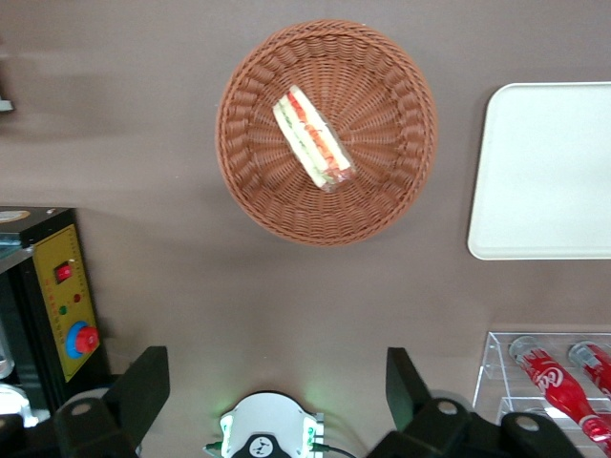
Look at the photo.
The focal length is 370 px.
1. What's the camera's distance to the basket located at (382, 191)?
55 cm
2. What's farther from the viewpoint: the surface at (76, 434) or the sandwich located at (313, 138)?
the sandwich located at (313, 138)
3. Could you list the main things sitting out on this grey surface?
basket, wrapped sandwich, white tray, red bottles, machine
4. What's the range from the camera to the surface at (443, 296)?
64 cm
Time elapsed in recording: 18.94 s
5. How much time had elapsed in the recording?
18.94 s
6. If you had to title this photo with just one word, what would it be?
Tabletop
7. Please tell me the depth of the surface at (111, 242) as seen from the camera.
61 cm
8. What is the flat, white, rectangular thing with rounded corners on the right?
a white tray
